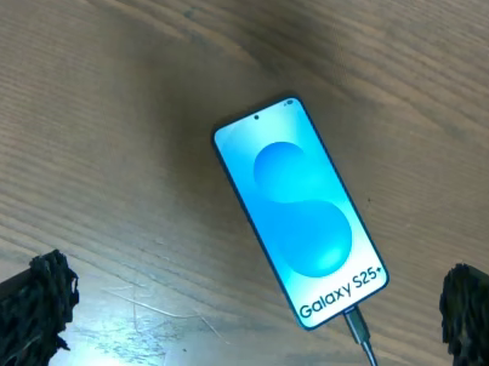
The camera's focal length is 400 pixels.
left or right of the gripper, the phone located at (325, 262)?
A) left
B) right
B
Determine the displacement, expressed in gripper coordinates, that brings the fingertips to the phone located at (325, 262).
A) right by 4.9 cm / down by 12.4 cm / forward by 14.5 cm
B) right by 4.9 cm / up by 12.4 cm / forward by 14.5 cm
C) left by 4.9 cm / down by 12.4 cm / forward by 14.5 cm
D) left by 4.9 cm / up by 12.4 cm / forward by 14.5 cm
A
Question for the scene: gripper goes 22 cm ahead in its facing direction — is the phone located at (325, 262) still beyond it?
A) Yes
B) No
B
